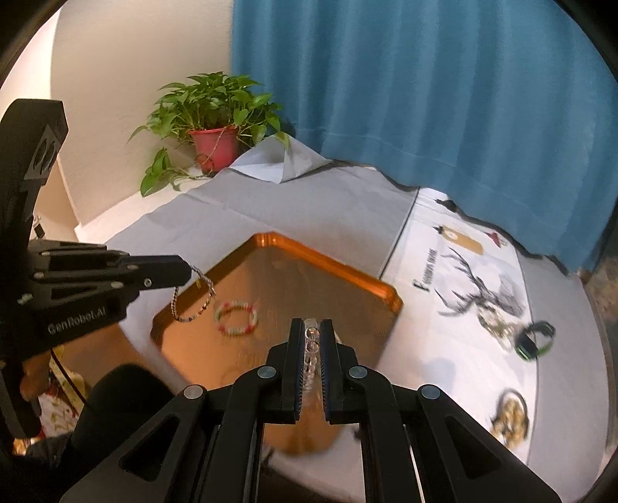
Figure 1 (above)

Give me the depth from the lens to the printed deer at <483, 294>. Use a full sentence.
From the lens, the printed deer at <483, 294> is about 0.336 m away.
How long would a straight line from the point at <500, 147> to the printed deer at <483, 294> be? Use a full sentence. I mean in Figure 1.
The real-world distance between the point at <500, 147> and the printed deer at <483, 294> is approximately 0.346 m.
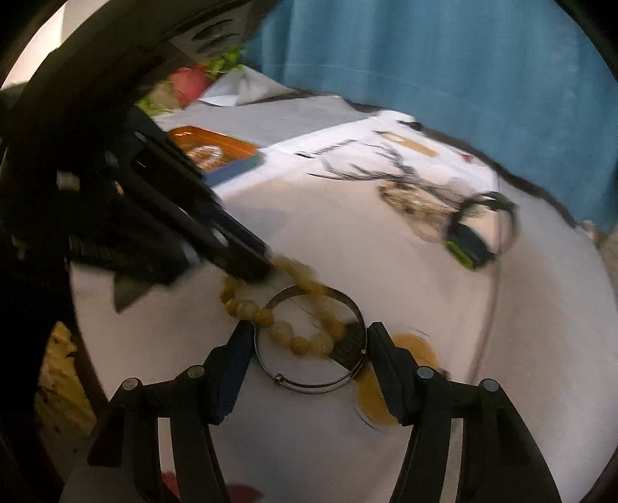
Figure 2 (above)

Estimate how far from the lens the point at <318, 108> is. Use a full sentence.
From the lens, the point at <318, 108> is about 0.515 m away.
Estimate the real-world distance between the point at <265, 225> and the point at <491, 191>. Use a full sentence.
Going straight from the point at <265, 225> to the point at <491, 191> covers 0.352 m.
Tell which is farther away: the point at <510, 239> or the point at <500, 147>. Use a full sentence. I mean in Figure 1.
Of the point at <510, 239> and the point at <500, 147>, the more remote from the camera is the point at <510, 239>.
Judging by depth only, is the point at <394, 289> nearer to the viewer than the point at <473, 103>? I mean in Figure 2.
yes
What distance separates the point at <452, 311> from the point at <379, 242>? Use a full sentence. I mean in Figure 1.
The real-world distance between the point at <452, 311> and the point at <379, 242> is approximately 0.182 m.
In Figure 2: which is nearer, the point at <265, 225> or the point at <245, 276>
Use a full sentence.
From the camera's viewpoint, the closer of the point at <265, 225> and the point at <245, 276> is the point at <245, 276>.
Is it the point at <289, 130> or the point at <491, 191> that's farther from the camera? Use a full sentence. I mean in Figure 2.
Out of the point at <289, 130> and the point at <491, 191>, the one further from the camera is the point at <289, 130>.
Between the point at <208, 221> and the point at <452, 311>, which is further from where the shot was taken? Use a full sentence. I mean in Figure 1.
Between the point at <208, 221> and the point at <452, 311>, the one that lies farther from the camera is the point at <208, 221>.
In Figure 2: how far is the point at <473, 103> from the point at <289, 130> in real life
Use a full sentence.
The point at <289, 130> and the point at <473, 103> sit about 0.376 m from each other.
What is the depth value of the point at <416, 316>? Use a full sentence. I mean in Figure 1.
By my estimate, the point at <416, 316> is 0.301 m from the camera.
